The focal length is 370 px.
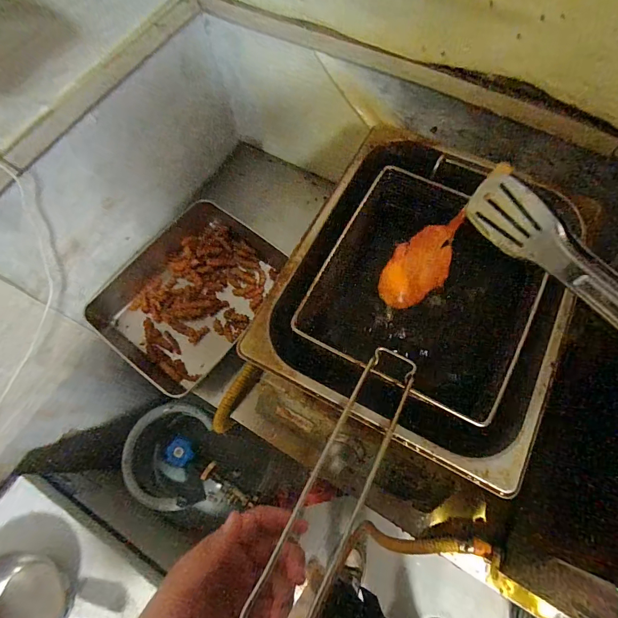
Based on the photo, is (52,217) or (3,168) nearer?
(3,168)

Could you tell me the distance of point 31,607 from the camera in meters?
0.561

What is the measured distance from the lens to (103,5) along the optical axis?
1.575 feet

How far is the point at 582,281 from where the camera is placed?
23.4cm

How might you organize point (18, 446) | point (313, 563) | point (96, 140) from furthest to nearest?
point (313, 563), point (18, 446), point (96, 140)

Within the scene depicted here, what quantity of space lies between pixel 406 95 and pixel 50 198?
516mm

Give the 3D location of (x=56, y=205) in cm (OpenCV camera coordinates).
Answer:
(-35.7, -14.6, 52.5)

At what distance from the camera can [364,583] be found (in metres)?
1.135

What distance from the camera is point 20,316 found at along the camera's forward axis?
0.554m

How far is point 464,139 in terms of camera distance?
0.526m

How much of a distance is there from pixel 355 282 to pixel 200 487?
0.554m

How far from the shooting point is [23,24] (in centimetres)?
42.3

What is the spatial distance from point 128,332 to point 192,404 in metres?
0.190

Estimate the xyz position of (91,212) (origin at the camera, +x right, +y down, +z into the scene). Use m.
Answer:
(-0.345, -0.153, 0.590)

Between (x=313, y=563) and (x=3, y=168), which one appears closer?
(x=3, y=168)

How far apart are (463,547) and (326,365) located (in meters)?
0.323

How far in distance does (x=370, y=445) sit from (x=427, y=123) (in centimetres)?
46.4

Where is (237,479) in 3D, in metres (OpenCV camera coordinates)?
(-0.146, 0.347, 0.759)

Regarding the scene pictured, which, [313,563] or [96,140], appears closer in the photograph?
[96,140]

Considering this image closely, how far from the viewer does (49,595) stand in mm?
573

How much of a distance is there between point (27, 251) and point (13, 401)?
27.0 cm

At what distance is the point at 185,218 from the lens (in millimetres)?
698

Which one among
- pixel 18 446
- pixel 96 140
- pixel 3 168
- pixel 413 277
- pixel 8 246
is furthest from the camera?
pixel 18 446
